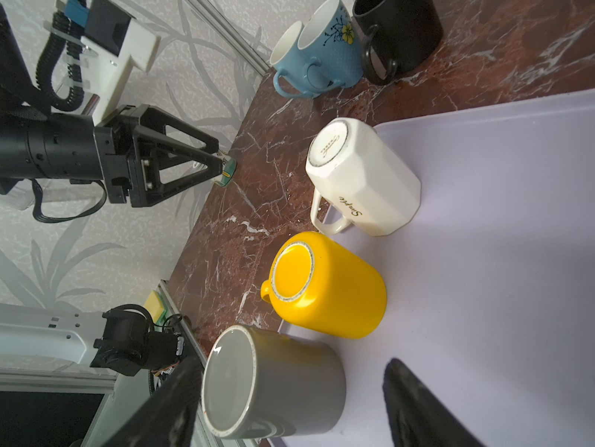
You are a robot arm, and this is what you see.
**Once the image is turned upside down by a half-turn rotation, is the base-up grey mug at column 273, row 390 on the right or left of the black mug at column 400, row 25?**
right

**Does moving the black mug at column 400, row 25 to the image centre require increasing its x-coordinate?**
no

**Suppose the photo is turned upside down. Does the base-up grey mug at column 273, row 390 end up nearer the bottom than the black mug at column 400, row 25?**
no

